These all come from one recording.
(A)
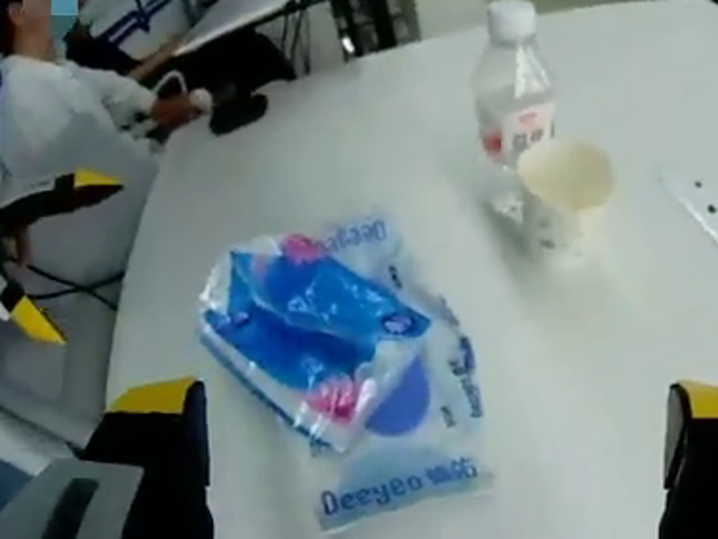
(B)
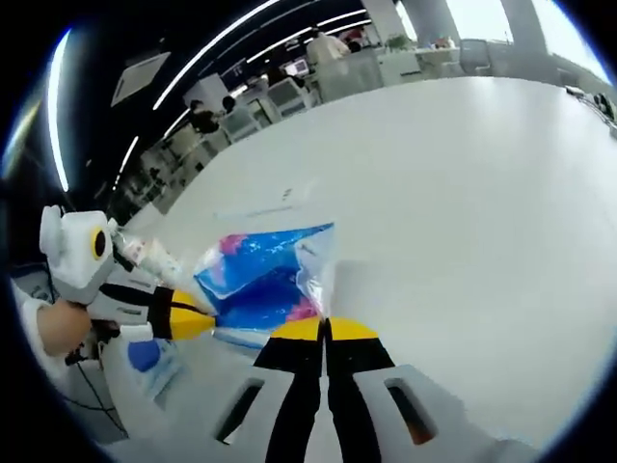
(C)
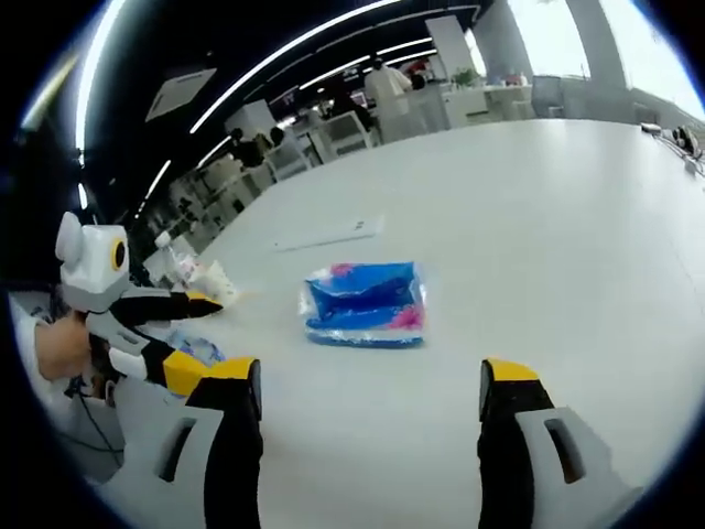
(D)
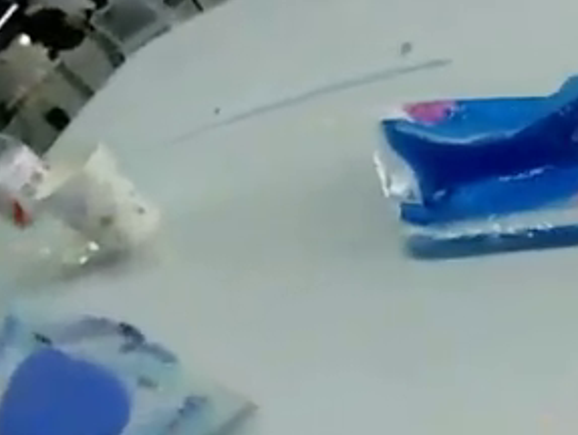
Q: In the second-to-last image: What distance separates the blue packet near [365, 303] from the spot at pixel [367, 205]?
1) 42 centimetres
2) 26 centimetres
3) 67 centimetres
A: 2
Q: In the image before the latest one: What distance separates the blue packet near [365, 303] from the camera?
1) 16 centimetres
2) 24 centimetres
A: 2
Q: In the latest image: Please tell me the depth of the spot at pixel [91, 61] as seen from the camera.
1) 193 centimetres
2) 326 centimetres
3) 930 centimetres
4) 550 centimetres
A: 2
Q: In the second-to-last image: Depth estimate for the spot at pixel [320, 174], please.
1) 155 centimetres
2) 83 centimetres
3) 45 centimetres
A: 2
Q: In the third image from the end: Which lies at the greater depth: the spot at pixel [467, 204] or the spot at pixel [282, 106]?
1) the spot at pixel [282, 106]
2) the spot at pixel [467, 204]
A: 1
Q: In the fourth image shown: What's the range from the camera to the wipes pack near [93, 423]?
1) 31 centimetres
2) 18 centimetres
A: 2
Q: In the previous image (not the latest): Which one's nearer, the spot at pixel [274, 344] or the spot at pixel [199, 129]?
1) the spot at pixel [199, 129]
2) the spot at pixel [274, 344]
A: 2
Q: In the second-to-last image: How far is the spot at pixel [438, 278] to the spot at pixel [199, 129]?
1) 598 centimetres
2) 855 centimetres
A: 1
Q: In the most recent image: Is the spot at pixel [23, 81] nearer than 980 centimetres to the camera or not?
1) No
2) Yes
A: 2
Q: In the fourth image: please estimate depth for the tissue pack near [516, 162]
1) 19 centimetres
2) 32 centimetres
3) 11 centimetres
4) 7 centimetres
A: 1
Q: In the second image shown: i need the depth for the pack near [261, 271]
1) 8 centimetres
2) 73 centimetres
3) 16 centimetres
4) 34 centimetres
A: 3
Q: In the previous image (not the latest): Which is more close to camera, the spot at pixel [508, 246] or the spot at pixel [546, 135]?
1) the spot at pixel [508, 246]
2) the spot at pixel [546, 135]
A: 1
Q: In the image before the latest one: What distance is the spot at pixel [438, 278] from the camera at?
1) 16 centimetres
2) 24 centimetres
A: 2
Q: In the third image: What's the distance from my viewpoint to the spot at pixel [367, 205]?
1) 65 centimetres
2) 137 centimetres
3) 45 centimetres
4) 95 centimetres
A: 3
